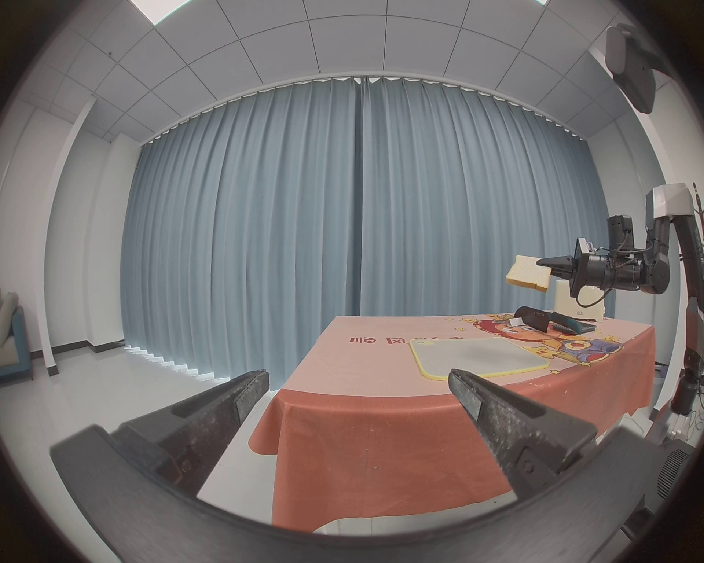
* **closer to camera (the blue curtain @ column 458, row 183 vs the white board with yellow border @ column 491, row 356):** white board with yellow border
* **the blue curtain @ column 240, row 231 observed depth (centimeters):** 134.5
